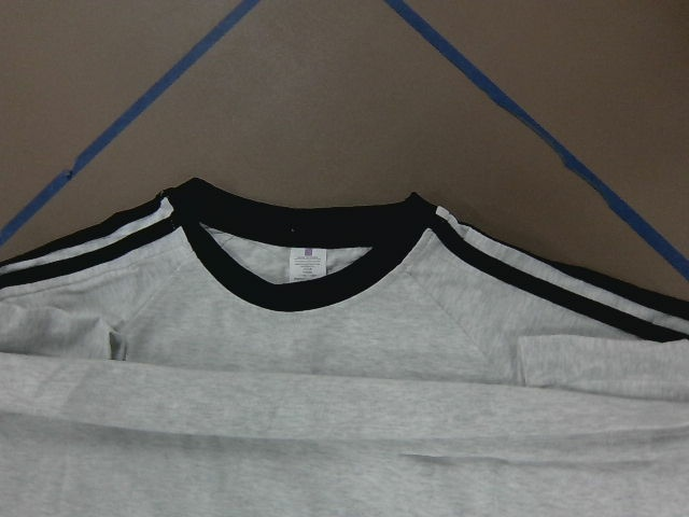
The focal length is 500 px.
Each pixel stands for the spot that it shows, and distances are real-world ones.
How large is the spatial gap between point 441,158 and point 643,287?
157mm

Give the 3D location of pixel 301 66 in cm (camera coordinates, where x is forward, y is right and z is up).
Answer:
(37.2, -3.3, 14.2)

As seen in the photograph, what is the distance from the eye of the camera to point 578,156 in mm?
343

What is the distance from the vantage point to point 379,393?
314mm

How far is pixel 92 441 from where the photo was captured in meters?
0.329

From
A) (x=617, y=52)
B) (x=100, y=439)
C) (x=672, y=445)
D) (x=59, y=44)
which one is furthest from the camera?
(x=59, y=44)

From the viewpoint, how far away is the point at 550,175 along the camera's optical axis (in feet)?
1.126

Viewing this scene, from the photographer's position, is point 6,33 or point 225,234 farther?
point 6,33

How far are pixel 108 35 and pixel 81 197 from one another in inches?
5.07

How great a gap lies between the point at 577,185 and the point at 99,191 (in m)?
0.344

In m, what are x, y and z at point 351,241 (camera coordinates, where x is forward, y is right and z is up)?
(0.346, 0.004, 0.011)

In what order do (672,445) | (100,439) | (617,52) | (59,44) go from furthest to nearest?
(59,44), (617,52), (100,439), (672,445)

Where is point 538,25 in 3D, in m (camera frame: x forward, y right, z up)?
(0.358, 0.139, 0.167)

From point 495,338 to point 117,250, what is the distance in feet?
0.883

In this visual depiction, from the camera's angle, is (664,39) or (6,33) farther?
(6,33)

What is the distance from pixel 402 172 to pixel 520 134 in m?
0.087

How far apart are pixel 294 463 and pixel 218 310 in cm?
11.3

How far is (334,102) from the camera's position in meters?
0.366

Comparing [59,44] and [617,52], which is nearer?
[617,52]

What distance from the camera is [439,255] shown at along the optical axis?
13.31 inches

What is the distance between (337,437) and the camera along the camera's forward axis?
30.9 centimetres

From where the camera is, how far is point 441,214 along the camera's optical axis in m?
0.340

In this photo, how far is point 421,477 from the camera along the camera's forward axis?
304 mm
